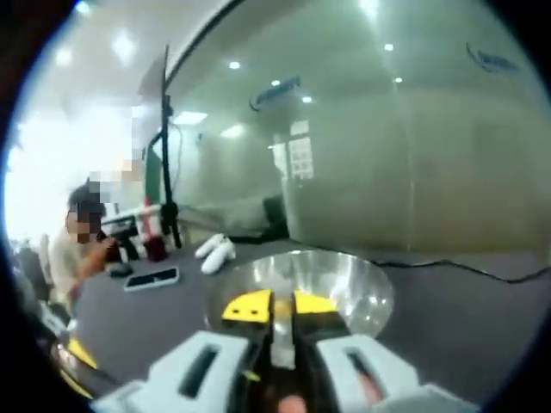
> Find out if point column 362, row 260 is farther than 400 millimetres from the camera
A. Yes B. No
B
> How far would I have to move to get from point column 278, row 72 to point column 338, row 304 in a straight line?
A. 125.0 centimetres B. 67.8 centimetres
B
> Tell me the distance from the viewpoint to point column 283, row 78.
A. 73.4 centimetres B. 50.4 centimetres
B
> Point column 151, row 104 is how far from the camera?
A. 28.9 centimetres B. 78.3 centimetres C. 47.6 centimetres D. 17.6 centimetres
C
